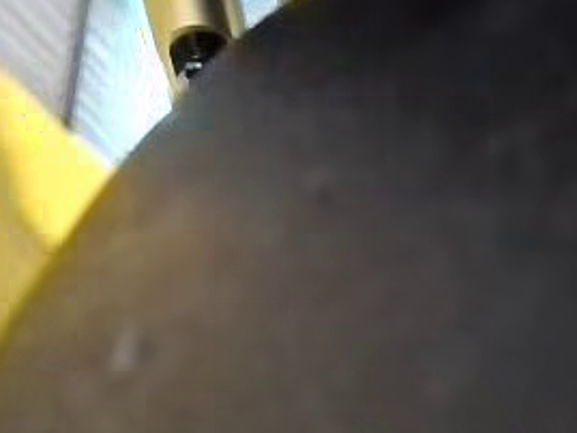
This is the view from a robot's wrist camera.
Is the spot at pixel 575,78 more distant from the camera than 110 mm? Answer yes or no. no
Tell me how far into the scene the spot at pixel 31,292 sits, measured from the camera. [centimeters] 6.7 cm
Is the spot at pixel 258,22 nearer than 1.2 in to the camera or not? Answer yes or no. no
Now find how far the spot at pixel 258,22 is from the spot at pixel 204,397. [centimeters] 3.4 cm
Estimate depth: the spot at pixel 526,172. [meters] 0.046 m
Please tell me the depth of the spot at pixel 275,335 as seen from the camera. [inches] 1.9 in
